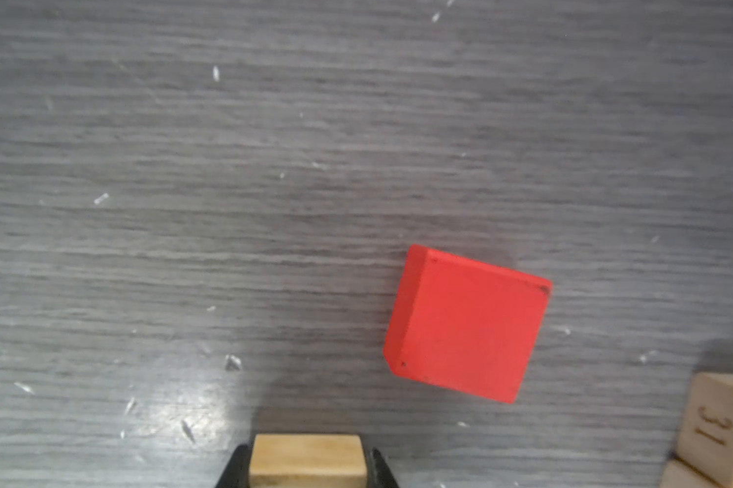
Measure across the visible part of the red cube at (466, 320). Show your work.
Real span ≈ 2.8 cm
Endpoints: (448, 388), (482, 262)
Span in pixels = √((482 - 448)² + (388 - 262)²) = 131 px
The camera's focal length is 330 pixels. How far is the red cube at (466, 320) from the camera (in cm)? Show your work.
Distance = focal length · real span / span in pixels = 330 · 2.8 / 131 = 7.1 cm
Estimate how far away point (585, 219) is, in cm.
8.6
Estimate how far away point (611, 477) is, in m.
0.10
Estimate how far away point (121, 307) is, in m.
0.09
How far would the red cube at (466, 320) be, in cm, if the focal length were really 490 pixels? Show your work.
Distance = focal length · real span / span in pixels = 490 · 2.8 / 131 = 10.5 cm
